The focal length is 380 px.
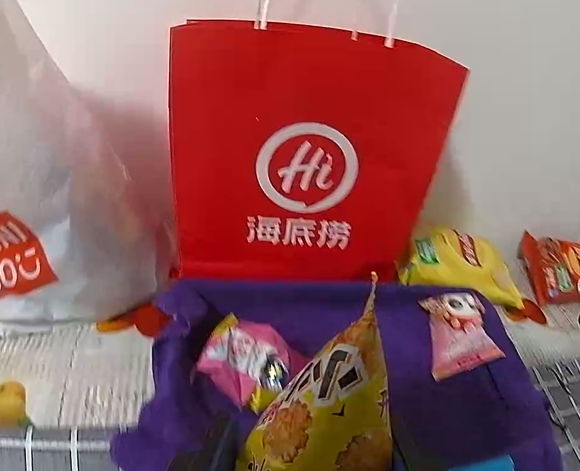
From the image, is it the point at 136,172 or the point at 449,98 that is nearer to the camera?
the point at 449,98

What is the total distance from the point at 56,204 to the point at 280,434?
10.04 inches

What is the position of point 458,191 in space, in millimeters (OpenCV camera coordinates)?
(231, -71, 493)

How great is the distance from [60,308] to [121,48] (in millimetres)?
266

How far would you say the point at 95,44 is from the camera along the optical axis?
325 millimetres

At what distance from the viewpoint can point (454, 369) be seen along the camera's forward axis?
330 mm

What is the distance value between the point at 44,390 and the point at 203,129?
0.875 ft

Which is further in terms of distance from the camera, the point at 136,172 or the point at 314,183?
the point at 136,172

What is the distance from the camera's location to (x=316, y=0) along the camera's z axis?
0.342 m

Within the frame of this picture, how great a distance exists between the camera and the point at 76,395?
277 millimetres

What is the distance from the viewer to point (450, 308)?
1.144ft

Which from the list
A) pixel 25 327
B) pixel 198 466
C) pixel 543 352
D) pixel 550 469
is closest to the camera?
pixel 198 466

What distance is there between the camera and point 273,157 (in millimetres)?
311

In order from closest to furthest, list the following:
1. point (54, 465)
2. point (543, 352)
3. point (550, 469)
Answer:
point (54, 465) → point (550, 469) → point (543, 352)

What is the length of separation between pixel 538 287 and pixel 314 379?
1.739 ft

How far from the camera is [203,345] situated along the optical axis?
321 mm

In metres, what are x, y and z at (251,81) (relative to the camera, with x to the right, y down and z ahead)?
(-0.029, -0.118, 0.271)

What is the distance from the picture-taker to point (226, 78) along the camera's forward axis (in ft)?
0.875

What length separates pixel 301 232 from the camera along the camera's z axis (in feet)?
1.168

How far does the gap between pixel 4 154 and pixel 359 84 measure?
262 millimetres

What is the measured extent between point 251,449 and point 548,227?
0.651m

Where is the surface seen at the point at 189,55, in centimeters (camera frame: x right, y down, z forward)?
(-7.2, -13.6, 25.1)
